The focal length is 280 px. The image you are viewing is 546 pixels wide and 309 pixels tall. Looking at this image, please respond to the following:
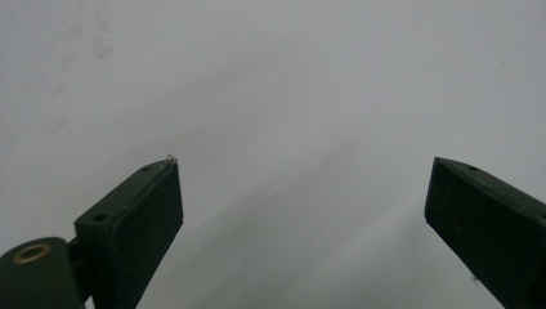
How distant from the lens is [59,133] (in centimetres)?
15.8

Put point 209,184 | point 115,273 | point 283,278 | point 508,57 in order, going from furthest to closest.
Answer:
1. point 508,57
2. point 209,184
3. point 283,278
4. point 115,273

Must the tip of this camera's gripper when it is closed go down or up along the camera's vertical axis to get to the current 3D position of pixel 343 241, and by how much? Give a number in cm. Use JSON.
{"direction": "down", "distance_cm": 3.3}

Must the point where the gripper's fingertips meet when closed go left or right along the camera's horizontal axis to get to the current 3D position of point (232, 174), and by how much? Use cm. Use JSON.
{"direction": "left", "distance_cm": 3.1}

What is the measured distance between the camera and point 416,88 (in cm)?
16.2

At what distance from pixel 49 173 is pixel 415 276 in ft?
0.62

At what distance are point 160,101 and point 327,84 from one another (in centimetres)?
9.9

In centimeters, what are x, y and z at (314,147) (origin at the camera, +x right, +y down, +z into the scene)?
(2.2, -0.4, 14.9)

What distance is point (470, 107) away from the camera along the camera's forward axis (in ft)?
0.51

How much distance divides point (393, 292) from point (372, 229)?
0.089ft

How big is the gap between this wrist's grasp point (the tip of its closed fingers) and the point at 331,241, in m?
0.04

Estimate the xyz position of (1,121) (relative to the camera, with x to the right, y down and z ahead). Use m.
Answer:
(-0.158, -0.019, 0.162)

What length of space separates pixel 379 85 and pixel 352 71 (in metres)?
0.02

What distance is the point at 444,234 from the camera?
8.9 centimetres

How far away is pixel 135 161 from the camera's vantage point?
149 mm

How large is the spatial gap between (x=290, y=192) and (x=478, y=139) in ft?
0.34

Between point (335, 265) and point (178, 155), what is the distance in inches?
3.80

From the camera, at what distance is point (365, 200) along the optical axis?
0.448 ft

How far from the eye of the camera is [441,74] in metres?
0.17

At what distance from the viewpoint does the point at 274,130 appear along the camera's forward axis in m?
0.15

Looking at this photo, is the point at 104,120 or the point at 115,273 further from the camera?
the point at 104,120

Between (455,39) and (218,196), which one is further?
(455,39)

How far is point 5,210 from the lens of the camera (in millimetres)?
141

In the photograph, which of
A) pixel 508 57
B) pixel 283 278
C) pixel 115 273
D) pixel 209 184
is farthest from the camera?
pixel 508 57

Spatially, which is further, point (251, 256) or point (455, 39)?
point (455, 39)

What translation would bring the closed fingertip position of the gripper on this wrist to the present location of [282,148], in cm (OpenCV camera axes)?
(-0.5, -1.1, 3.6)

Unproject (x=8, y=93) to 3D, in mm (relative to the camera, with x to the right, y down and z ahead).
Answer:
(-162, -37, 170)
